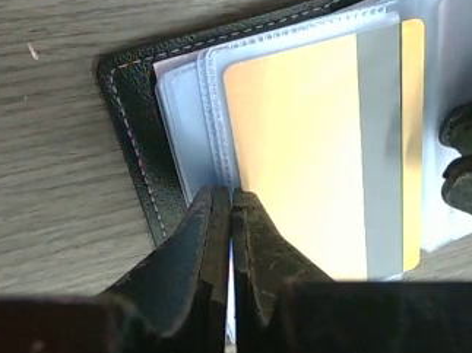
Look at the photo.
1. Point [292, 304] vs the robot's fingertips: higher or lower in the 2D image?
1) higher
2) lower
2)
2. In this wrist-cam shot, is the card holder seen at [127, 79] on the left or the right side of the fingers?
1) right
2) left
2)
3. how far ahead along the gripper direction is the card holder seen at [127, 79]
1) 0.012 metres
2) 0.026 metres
1)
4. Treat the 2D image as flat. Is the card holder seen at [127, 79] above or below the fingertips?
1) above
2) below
1)
